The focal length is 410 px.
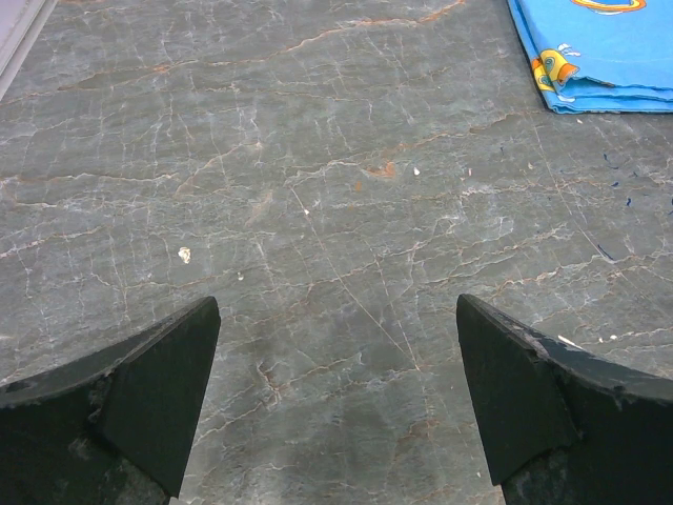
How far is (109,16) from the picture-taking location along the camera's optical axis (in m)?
0.321

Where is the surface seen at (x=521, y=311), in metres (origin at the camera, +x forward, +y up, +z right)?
(0.210, -0.031, 0.092)

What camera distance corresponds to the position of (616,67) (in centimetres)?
28.3

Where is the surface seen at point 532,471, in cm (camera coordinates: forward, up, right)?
(8.3, -4.5, 3.9)

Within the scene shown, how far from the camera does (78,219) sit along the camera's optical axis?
23.3cm

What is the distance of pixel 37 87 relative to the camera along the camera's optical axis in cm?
28.3

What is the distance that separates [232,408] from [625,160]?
0.274m

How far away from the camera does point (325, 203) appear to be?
0.240 m

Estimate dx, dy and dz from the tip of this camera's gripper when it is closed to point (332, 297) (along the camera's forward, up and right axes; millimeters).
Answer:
(64, -4, -3)

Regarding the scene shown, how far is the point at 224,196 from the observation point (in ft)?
0.793

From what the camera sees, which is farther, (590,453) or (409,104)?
(409,104)

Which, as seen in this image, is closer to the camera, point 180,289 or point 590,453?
point 590,453

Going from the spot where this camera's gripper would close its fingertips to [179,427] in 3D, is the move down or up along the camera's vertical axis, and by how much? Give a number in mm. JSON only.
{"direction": "down", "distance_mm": 31}

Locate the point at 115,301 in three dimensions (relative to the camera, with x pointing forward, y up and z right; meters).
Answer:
(0.210, -0.026, -0.118)

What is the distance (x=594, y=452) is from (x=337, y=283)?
0.532ft

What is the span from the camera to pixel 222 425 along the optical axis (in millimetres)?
183

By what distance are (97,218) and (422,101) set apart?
218 millimetres

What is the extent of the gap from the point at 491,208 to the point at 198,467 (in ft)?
0.660

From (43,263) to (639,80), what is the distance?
391 millimetres

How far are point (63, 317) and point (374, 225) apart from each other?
169 millimetres

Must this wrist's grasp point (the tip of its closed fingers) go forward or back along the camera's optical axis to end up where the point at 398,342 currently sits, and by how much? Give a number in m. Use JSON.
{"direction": "forward", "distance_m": 0.053}

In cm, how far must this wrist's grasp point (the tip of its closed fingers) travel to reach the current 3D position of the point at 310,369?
6.0

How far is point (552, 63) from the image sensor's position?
275 mm

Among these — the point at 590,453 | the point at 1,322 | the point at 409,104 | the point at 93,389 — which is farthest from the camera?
the point at 409,104

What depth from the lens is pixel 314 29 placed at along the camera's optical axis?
0.317 metres

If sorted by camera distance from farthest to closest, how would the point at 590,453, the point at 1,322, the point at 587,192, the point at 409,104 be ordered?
the point at 409,104, the point at 587,192, the point at 1,322, the point at 590,453

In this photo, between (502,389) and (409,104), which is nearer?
(502,389)
